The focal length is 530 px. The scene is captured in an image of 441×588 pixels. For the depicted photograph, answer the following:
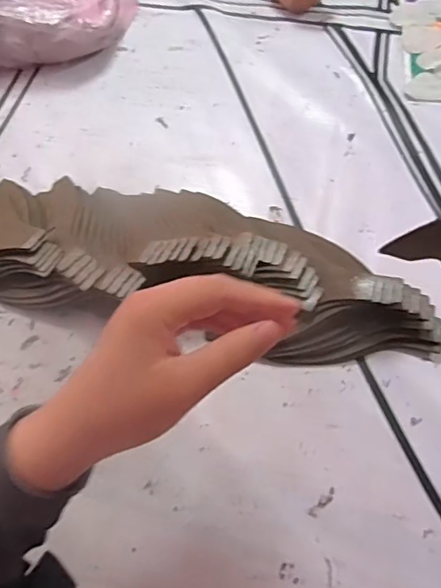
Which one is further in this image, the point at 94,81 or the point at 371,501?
the point at 94,81

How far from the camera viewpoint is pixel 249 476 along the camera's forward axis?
434mm

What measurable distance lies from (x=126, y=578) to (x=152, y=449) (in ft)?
0.29

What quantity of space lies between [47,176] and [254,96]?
0.887 ft

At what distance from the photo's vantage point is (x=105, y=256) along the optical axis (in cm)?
47.7

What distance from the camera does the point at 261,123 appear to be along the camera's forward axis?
2.026ft

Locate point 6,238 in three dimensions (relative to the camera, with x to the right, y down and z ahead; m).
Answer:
(-0.213, -0.055, 0.511)

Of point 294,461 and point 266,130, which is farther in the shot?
point 266,130

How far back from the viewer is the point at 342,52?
0.68m

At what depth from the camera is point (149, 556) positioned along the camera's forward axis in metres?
0.41

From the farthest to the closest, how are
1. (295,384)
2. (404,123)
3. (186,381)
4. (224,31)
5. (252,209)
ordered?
(224,31) → (404,123) → (252,209) → (295,384) → (186,381)

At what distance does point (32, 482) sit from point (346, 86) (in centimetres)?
57.6

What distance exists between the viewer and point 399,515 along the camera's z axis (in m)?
0.42

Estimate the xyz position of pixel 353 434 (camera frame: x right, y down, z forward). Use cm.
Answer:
(10.6, 11.2, 45.2)

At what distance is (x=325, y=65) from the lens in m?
0.67

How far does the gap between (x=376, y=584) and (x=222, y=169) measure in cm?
40.3

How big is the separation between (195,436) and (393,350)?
19.0cm

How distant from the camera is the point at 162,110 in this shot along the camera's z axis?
0.64 m

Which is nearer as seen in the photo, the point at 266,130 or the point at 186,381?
the point at 186,381

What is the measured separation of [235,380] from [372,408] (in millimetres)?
115

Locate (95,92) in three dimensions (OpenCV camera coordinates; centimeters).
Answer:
(-16.0, -25.8, 65.1)

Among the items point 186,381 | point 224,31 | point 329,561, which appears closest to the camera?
point 186,381

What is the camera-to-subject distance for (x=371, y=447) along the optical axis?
44.7 centimetres
